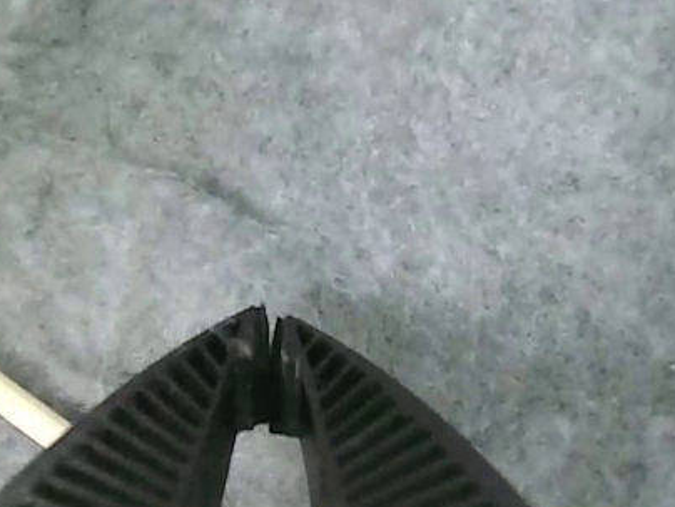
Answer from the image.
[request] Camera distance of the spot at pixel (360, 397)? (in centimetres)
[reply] 10.8
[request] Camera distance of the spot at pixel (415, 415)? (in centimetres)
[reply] 10.4
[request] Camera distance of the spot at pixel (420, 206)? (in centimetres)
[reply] 14.6
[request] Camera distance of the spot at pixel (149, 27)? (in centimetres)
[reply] 15.2
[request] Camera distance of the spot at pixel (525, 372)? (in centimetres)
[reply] 14.2
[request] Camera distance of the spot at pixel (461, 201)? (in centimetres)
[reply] 14.7
